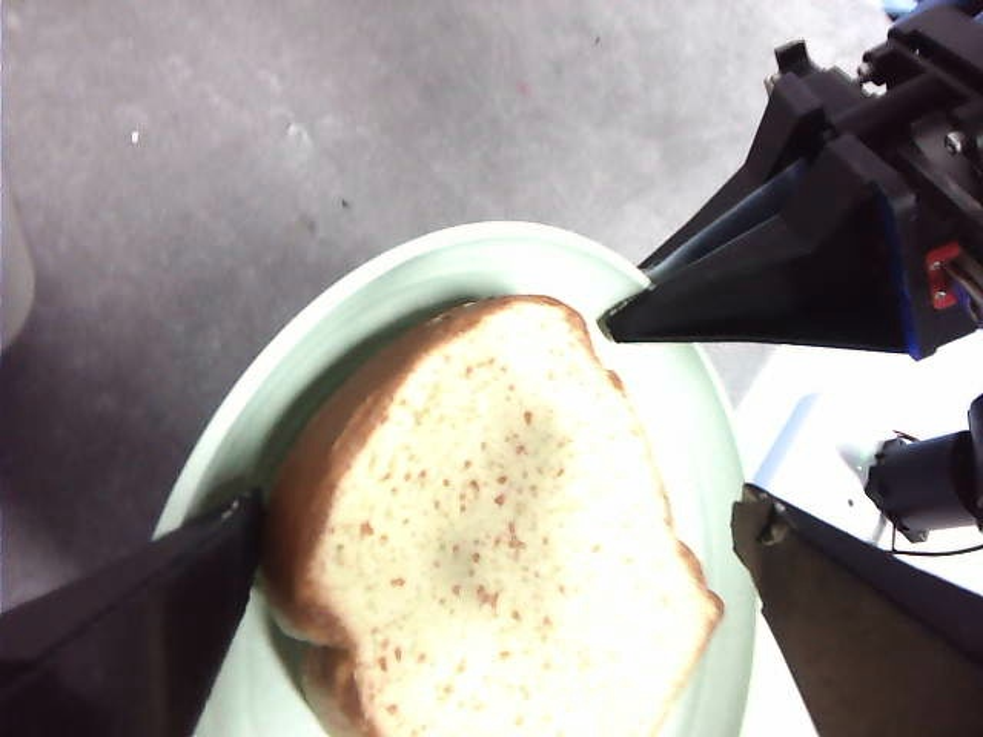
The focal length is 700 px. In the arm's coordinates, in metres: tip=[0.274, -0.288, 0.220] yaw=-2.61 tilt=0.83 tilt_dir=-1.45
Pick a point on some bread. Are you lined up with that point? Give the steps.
Bread: pixel (484, 530)
Spot straight below the gripper: (502, 510)
Gap right in the picture ~ -0.007 m
Gap up in the picture ~ -0.005 m
Picture right, in the arm's axes = (cos(yaw), sin(yaw)) = (cos(-2.61), sin(-2.61)) = (-0.862, -0.507)
Picture up, in the arm's axes = (-sin(yaw), cos(yaw)) = (0.507, -0.862)
Move = gap right * picture right + gap up * picture up = -0.007 * (-0.862, -0.507) + (-0.005) * (0.507, -0.862) = (0.003, 0.008) m
New position = tip + move = (0.274, -0.288) + (0.003, 0.008) = (0.277, -0.280) m
Length of the move = sqrt(0.003**2 + 0.008**2) = 0.009 m
Lined up (within 0.02 m)? 0.009 < 0.02, so yes
